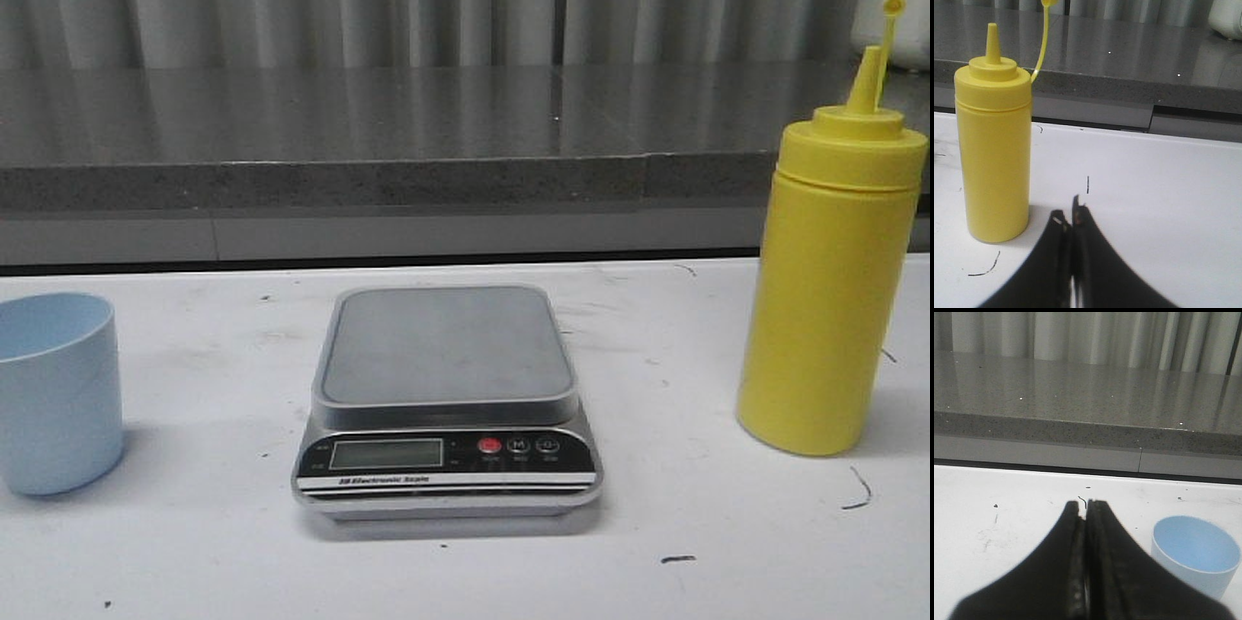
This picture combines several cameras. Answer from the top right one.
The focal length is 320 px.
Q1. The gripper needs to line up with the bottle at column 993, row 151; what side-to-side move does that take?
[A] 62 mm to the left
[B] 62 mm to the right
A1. [A] 62 mm to the left

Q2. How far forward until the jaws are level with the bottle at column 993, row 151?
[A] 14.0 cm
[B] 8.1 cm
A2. [A] 14.0 cm

